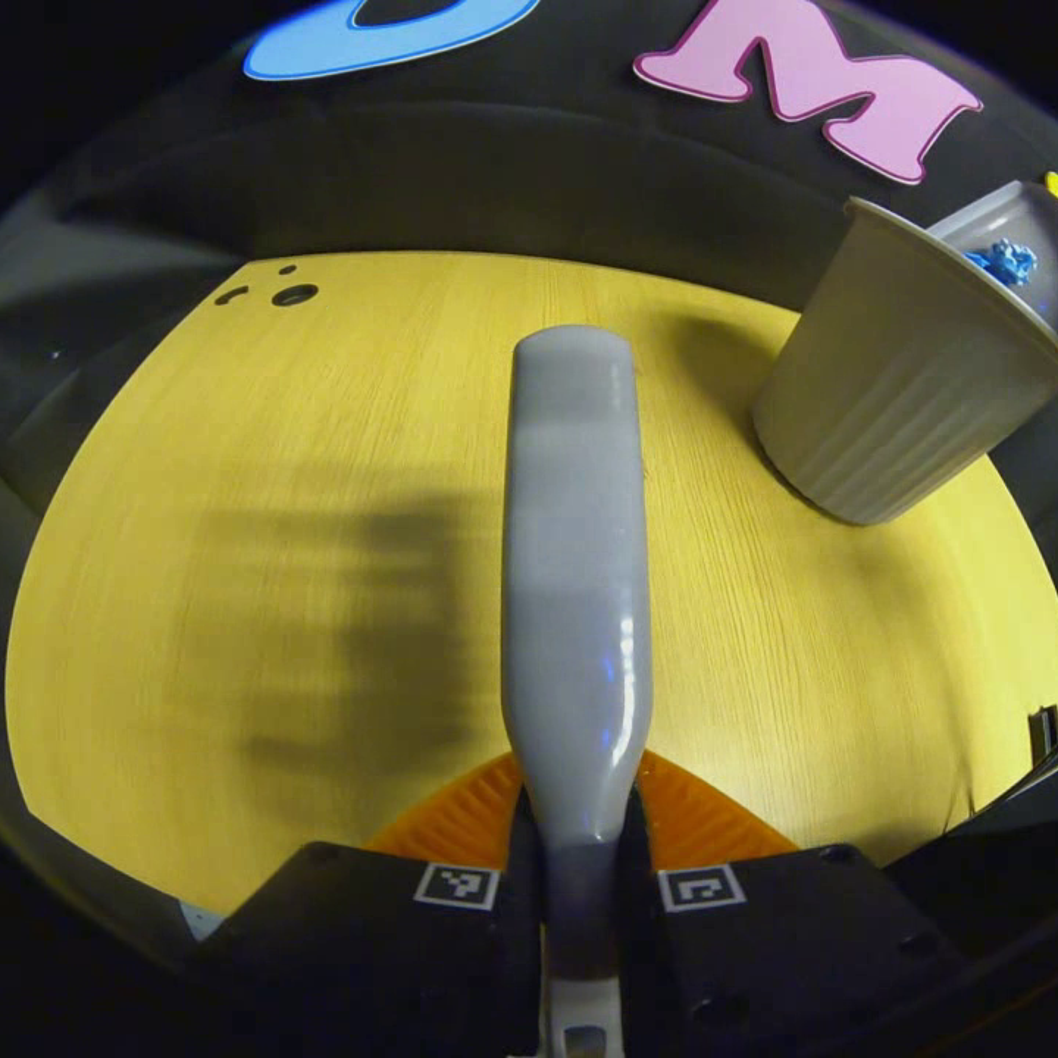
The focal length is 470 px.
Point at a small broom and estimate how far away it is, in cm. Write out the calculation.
Pixel: (576, 559)
Edges: (503, 692), (650, 692)
Size in pixels = 650 - 503 = 147 px
Actual size: about 3.4 cm
Depth = focal length * actual size / size in pixels = 470 * 3.4 / 147 = 10.9 cm
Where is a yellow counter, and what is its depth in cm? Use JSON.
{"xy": [262, 589], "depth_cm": 21.9}
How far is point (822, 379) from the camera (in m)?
0.276
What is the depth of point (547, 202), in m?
0.398
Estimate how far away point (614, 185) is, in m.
0.376
